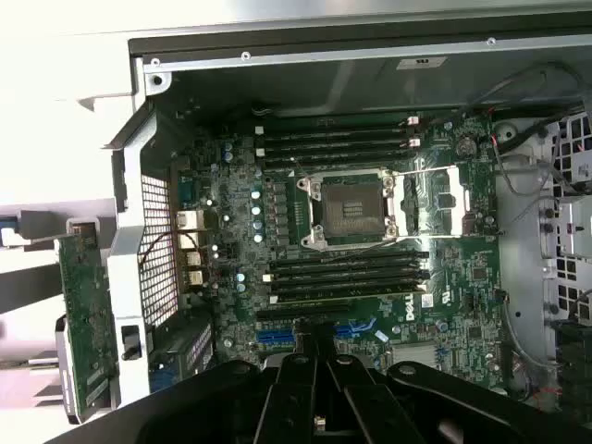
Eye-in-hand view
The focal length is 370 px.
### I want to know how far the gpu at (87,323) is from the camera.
roughly 12.0 in

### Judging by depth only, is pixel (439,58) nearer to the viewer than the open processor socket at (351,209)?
yes

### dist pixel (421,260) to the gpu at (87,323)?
roughly 12.0 in

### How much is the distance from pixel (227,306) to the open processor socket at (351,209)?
roughly 6.0 in

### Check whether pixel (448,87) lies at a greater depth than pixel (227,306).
no

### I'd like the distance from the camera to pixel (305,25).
roughly 7.8 in

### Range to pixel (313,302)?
roughly 13.9 in

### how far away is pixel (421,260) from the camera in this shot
roughly 13.8 in

